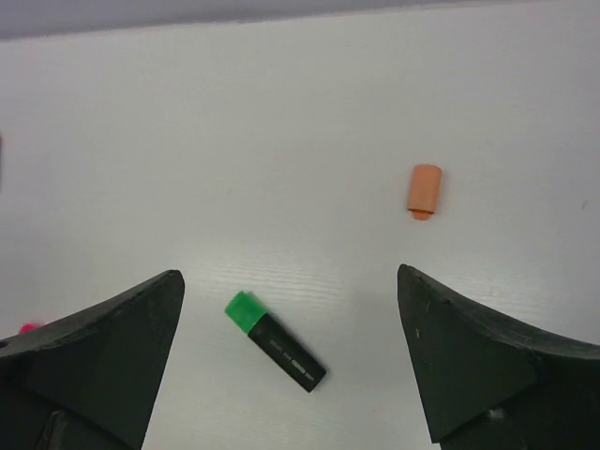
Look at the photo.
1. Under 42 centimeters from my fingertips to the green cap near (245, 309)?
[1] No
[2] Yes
2
